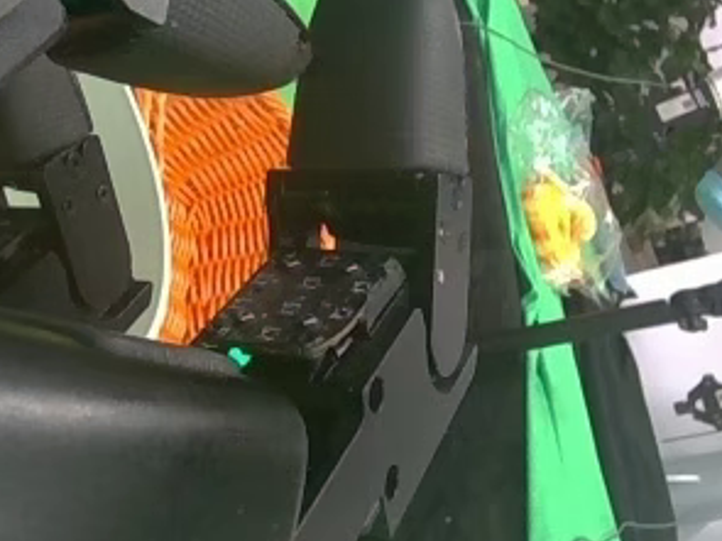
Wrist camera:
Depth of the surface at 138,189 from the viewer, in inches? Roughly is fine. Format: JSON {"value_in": 14}
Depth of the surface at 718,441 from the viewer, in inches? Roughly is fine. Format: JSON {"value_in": 64}
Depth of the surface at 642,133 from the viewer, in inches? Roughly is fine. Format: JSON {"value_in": 53}
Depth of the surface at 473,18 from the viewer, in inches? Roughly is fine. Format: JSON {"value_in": 47}
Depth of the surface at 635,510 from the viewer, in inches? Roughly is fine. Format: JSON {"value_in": 48}
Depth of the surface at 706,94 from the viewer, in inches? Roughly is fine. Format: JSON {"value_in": 50}
